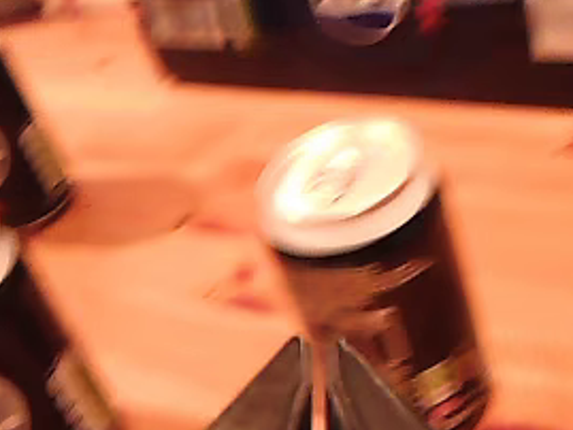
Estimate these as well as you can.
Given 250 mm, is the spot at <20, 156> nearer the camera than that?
No
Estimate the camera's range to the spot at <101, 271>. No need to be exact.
510 mm, roughly.
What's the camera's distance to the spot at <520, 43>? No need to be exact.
The camera is 481 mm from the spot at <520, 43>.
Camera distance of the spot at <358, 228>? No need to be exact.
The spot at <358, 228> sits about 298 mm away.
